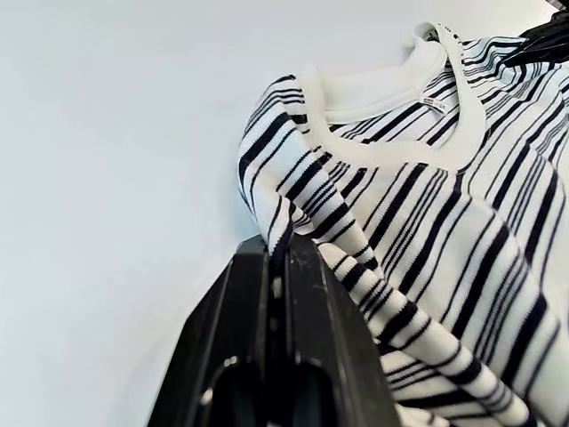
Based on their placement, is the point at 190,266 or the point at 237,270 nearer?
the point at 237,270

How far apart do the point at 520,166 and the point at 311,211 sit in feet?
0.473

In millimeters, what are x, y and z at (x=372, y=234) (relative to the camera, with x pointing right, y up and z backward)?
(36, -3, -111)

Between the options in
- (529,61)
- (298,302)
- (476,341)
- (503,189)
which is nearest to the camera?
(298,302)

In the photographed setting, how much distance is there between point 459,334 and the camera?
0.093 metres

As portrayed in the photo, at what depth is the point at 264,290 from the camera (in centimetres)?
6.2

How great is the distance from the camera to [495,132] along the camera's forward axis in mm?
176

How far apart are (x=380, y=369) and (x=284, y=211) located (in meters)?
0.050

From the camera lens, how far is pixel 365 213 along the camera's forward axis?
117 mm

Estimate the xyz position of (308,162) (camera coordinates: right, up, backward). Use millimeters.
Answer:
(8, 25, -101)

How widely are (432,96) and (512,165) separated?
6.3 cm

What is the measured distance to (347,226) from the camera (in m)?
0.098

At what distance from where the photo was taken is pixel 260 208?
8.8 centimetres

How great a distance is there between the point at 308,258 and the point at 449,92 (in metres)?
0.178

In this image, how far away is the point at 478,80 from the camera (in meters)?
0.209

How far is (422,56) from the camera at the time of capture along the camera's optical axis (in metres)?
0.187

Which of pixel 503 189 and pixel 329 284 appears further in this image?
pixel 503 189
